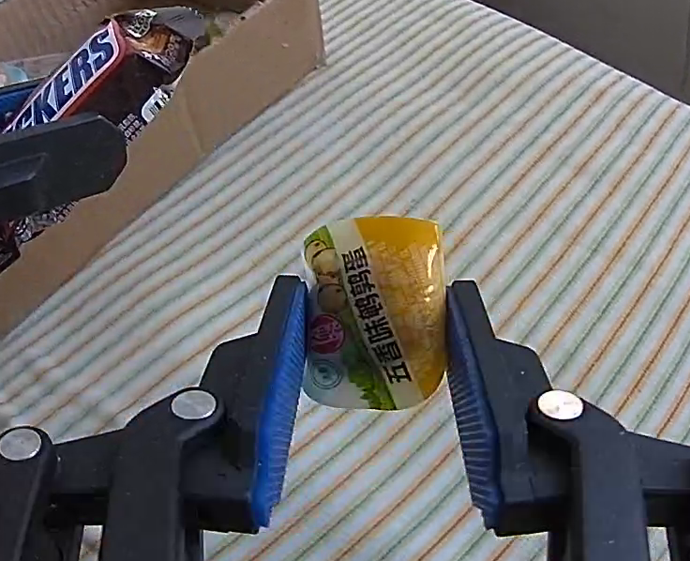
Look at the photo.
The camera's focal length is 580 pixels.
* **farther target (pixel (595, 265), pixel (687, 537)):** pixel (595, 265)
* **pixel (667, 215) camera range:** 9.1 inches
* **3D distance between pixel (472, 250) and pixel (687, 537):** 7.0 inches
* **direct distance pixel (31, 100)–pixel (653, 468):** 5.9 inches
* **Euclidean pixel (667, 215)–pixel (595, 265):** 1.9 inches
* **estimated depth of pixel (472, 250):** 9.3 inches
